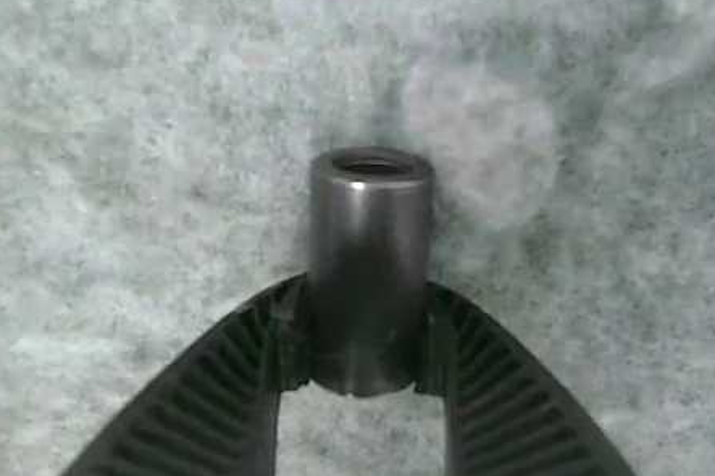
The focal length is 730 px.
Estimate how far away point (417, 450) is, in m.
0.13
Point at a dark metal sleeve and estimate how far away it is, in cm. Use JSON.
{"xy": [370, 192], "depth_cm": 10.7}
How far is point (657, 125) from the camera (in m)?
0.13
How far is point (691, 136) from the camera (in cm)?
12.7
